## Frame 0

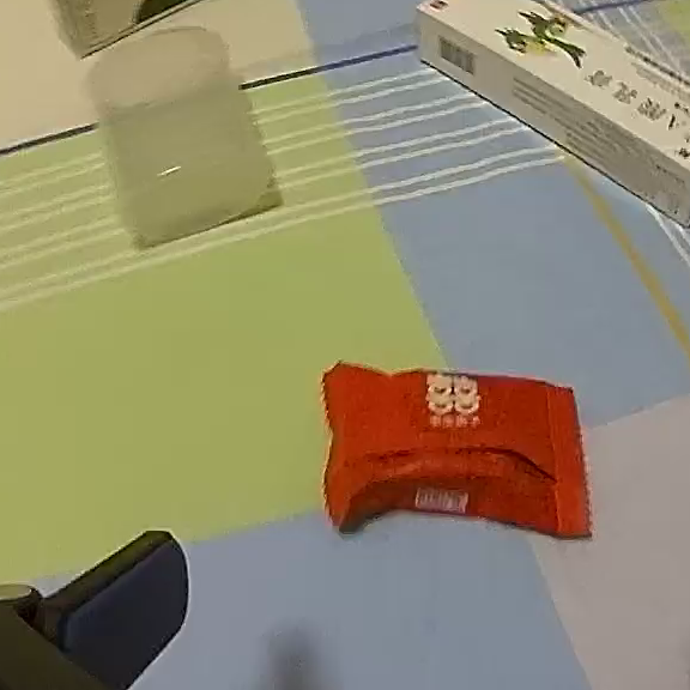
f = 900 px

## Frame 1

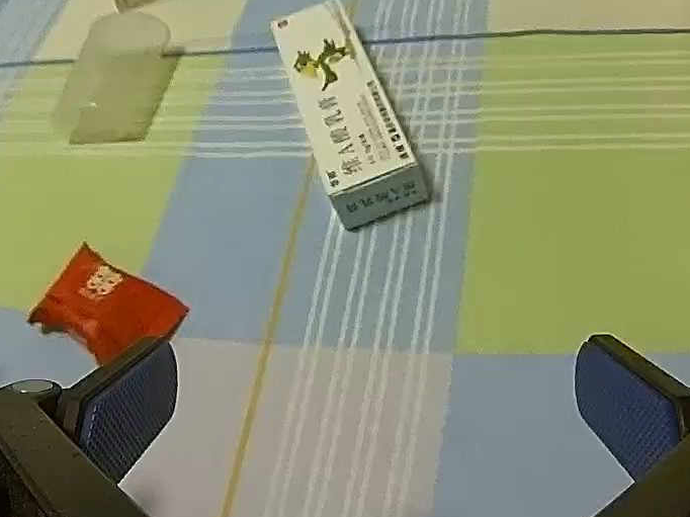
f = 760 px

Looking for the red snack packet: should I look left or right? left
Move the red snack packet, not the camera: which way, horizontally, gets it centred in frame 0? left
